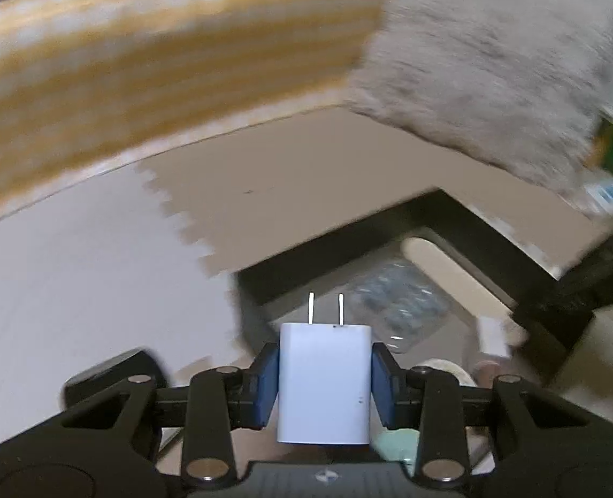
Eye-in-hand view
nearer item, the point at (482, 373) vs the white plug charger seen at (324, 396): the white plug charger seen at (324, 396)
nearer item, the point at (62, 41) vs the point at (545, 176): the point at (62, 41)
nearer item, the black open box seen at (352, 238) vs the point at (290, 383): the point at (290, 383)
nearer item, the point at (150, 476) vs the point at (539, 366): the point at (150, 476)
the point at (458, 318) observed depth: 0.31 m
